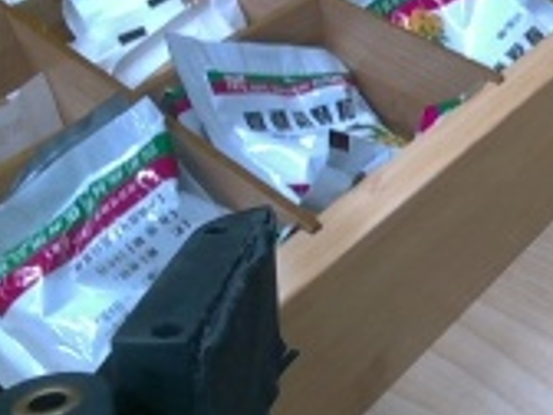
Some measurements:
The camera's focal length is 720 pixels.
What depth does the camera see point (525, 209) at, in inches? I'd say 8.7 in.
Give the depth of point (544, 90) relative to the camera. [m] Somewhere near 0.186 m.
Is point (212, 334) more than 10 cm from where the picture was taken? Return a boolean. false
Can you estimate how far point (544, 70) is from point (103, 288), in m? Roughly 0.127 m in a straight line.
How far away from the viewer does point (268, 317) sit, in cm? Roughly 9.4 cm.
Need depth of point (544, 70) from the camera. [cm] Roughly 18.7 cm from the viewpoint.
